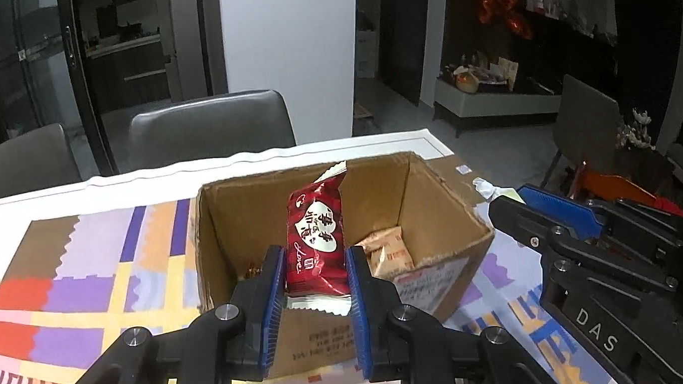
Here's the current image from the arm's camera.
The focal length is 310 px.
> Could you tell me the width of the red snack packet? In mm, please.
Best guess: 22 millimetres.
> Roughly how far is the open cardboard box seen at (439, 217) from the patterned tablecloth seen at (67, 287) in the actual scene? In mm, please.
I'd say 523 millimetres.
> ok so the red snack packet and the open cardboard box, which one is further away from the camera in this shot
The open cardboard box, it's more distant.
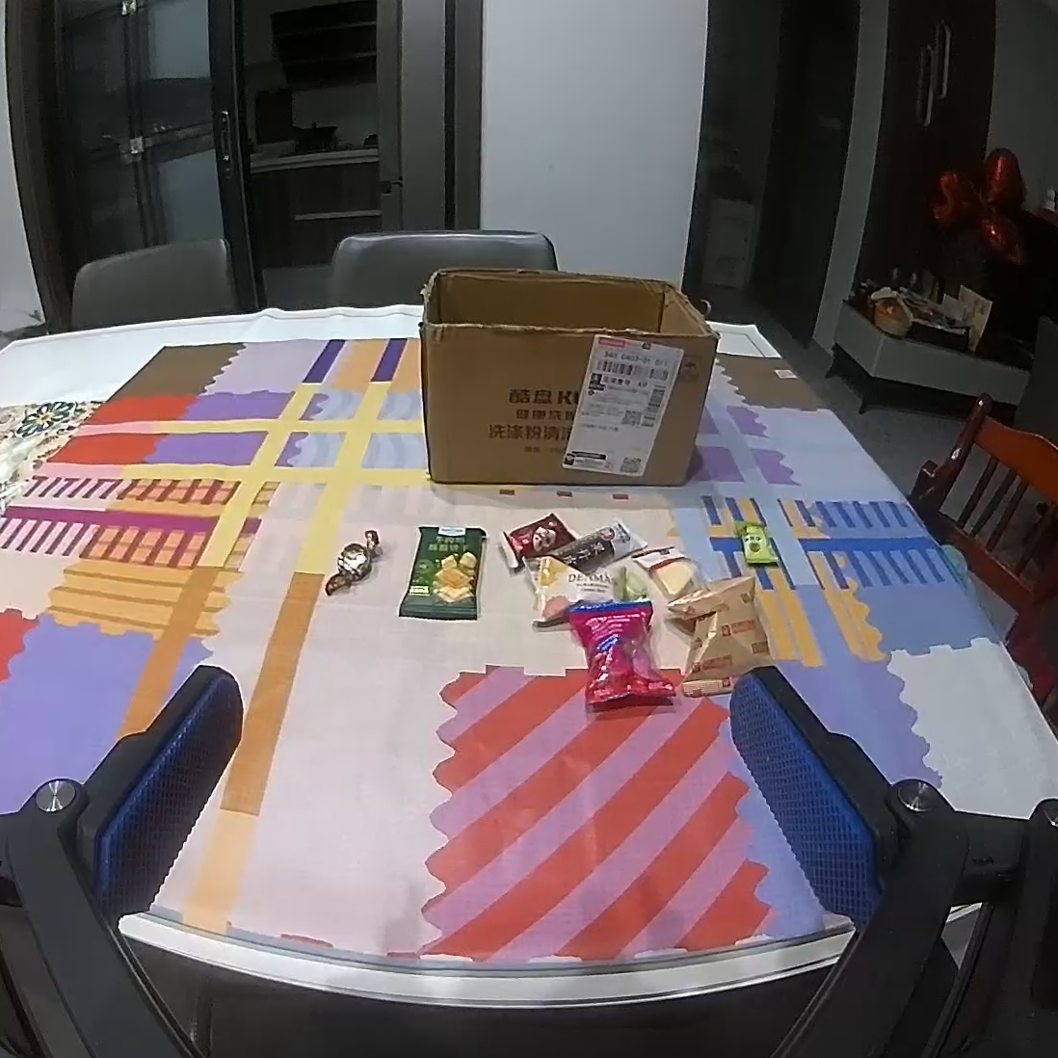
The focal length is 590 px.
> Could you tell me the width of the open brown cardboard box? In mm, please.
Best guess: 235 millimetres.
